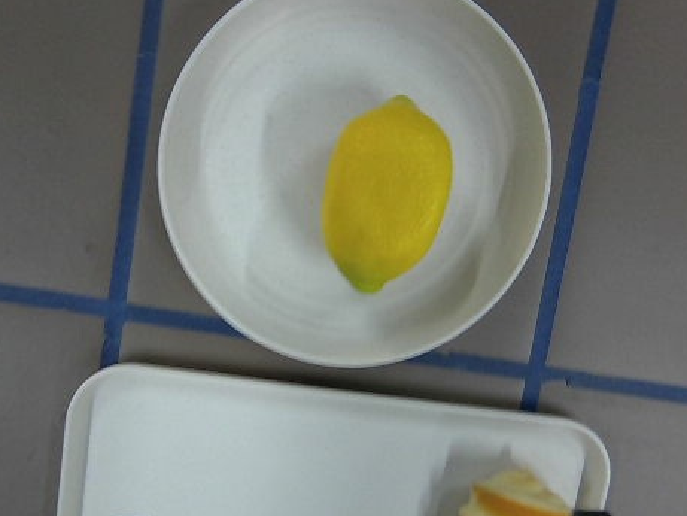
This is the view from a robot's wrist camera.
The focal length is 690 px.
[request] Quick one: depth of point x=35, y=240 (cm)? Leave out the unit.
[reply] 36.4
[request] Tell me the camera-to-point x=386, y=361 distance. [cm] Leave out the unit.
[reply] 36.5
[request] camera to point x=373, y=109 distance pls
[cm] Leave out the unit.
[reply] 33.8
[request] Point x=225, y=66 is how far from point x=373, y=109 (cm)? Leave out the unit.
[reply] 7.9
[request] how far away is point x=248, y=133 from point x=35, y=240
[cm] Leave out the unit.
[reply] 12.9
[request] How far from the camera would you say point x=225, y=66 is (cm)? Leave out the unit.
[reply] 35.0
